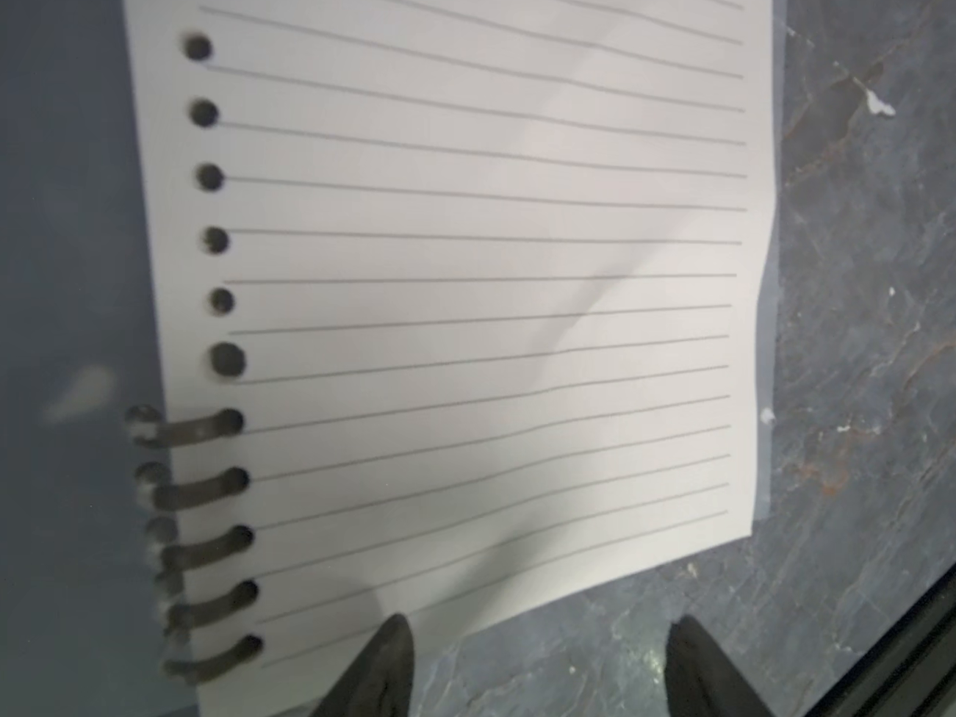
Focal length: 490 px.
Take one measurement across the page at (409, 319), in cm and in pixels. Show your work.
True size ≈ 14.4 cm
Edge pixels: (158, 320), (753, 319)
Size in pixels = √((753 − 158)² + (320 − 319)²) = 595 px
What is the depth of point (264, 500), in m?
0.10
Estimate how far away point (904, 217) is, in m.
0.18
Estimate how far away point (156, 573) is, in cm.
9.0
